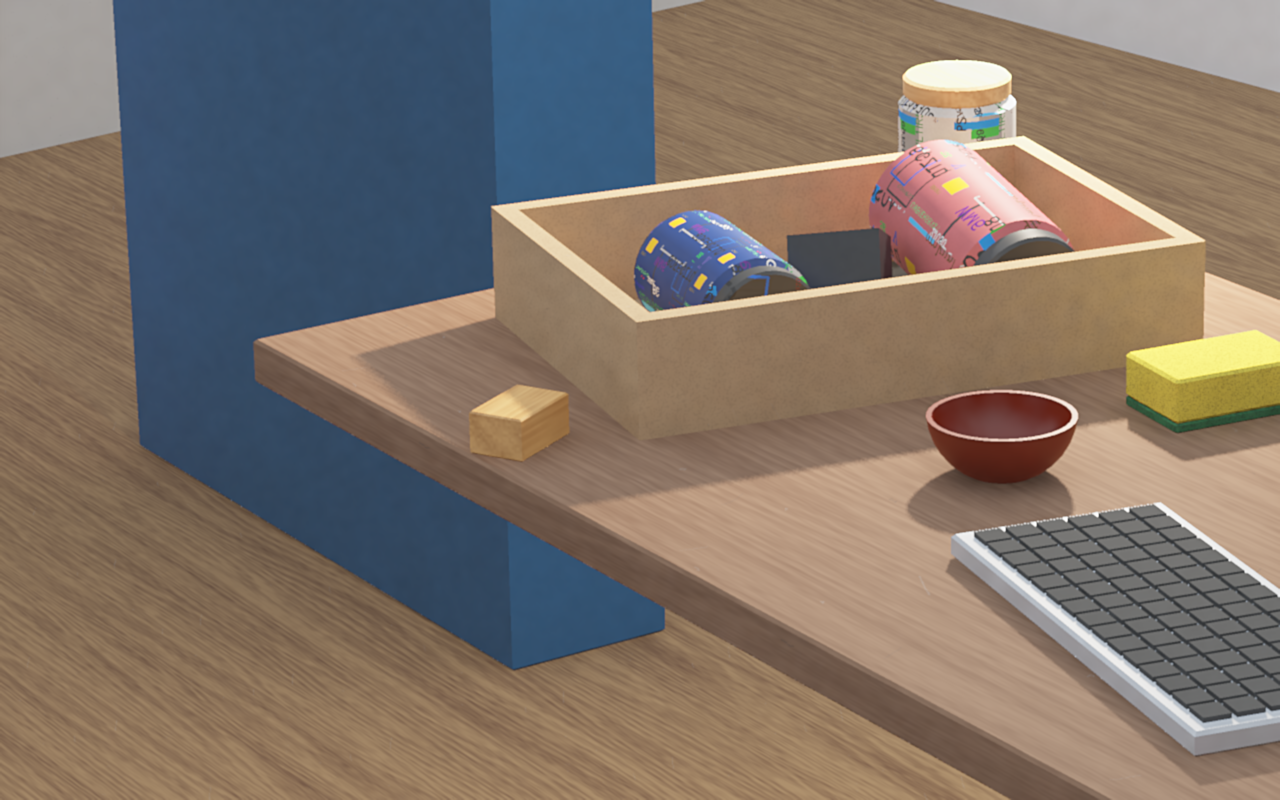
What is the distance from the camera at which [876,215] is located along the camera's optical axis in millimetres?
2924

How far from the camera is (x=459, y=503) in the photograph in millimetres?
4825

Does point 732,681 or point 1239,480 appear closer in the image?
point 1239,480

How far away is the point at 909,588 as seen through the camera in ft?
8.165

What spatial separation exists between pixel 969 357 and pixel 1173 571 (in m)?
0.360

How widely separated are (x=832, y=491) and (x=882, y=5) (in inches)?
191.06

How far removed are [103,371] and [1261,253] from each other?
5.152 ft

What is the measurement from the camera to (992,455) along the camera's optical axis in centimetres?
261.1

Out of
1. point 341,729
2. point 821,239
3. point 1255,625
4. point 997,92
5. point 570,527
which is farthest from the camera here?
point 341,729

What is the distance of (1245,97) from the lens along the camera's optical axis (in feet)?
22.496

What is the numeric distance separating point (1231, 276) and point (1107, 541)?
3.575 m

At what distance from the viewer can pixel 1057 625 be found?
94.64 inches

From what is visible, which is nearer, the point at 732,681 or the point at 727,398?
the point at 727,398

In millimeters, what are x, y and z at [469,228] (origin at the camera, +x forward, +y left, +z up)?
(4687, 176, 177)

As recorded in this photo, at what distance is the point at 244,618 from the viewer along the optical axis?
195.30 inches

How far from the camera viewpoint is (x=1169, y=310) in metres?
2.832

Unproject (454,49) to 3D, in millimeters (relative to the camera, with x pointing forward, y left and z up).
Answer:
(4639, 190, 358)
